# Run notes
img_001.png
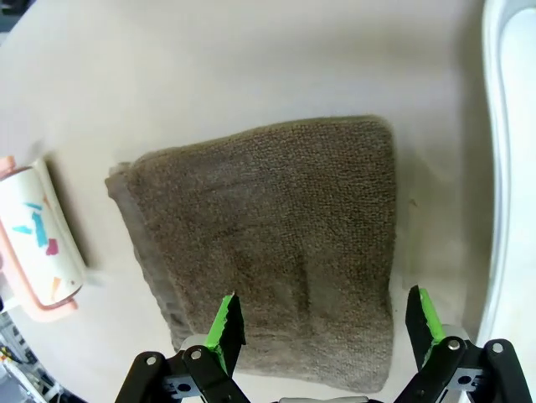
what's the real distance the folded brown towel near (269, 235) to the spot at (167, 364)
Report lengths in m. Approx. 0.080 m.
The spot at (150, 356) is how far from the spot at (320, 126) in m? Approx. 0.108 m.
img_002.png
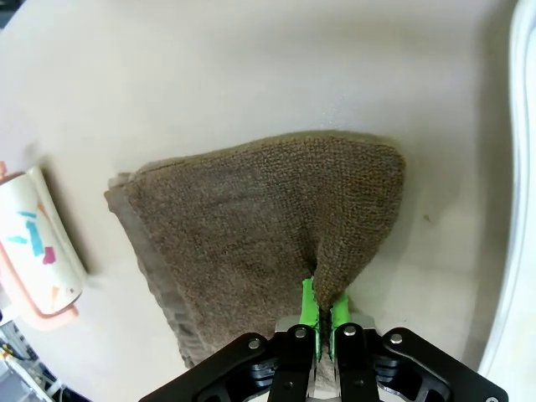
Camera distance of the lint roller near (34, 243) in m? Approx. 0.171 m.
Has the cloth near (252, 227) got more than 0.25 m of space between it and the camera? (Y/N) N.
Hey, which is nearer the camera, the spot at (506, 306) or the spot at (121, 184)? The spot at (506, 306).
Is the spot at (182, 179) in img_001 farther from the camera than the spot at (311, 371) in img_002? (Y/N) Y.
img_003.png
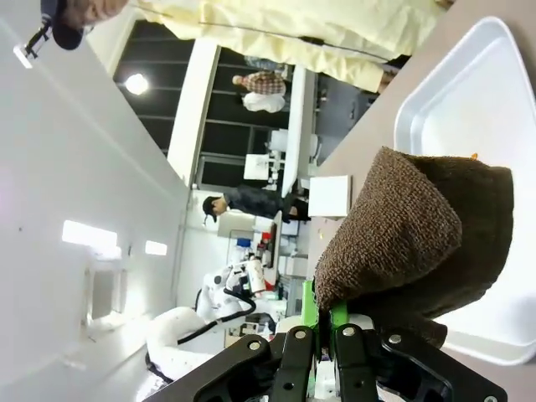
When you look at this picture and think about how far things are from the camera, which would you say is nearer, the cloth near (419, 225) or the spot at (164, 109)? The cloth near (419, 225).
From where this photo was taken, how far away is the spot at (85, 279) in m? Approx. 2.438 m.
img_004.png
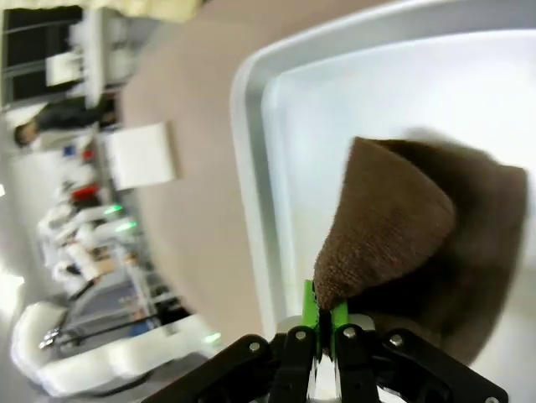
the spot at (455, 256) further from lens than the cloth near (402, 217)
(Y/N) Y.
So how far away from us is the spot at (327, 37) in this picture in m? Approx. 0.178 m.
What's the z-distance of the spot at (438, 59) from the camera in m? Approx. 0.135 m.
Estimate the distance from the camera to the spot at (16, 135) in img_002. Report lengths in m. Approx. 0.197 m.
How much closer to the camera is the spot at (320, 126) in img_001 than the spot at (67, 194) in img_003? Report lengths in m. 1.983 m.
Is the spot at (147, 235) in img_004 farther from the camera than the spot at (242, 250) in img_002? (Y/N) Y.
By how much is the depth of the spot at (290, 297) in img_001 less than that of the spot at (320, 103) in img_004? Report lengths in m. 0.058 m.
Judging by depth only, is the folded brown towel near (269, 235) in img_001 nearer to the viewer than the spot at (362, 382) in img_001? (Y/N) Y.
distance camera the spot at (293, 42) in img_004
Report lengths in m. Approx. 0.193 m.
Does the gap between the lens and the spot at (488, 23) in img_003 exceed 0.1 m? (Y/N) Y.
